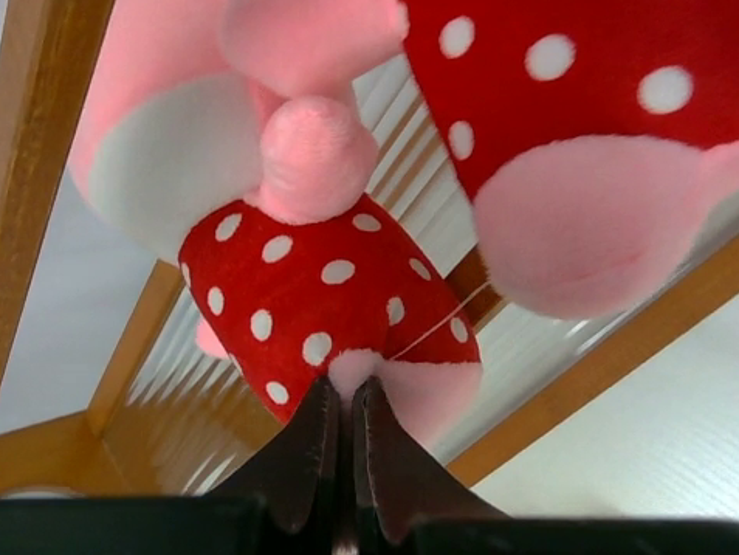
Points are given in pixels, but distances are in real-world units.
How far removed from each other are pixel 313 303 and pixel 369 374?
21 millimetres

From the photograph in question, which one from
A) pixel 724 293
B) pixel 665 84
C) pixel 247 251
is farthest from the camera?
pixel 724 293

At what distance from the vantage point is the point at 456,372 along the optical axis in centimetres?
15.1

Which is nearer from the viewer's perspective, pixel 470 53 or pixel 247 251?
pixel 470 53

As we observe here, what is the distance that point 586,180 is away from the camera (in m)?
0.111

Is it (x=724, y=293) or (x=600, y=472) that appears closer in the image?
(x=724, y=293)

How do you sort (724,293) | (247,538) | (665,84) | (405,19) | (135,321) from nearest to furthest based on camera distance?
(247,538) < (665,84) < (405,19) < (724,293) < (135,321)

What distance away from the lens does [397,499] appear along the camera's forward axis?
74 mm

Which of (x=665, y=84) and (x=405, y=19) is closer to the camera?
(x=665, y=84)

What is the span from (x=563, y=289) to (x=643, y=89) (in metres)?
0.037

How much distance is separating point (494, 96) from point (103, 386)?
348mm

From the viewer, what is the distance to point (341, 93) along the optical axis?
0.481 feet

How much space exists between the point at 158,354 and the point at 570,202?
0.323m

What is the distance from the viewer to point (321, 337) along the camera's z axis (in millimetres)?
139

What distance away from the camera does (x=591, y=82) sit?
0.108m

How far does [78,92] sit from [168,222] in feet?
0.242

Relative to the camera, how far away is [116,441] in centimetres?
39.3

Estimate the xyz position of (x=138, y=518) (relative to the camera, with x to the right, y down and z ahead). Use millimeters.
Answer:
(-13, 13, 32)

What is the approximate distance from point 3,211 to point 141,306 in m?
0.236

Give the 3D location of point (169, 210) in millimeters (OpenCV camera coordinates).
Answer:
(-54, -18, 162)

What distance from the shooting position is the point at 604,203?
0.362ft

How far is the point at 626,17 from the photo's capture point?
4.07 inches

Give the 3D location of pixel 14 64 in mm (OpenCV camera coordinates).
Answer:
(-54, -32, 91)
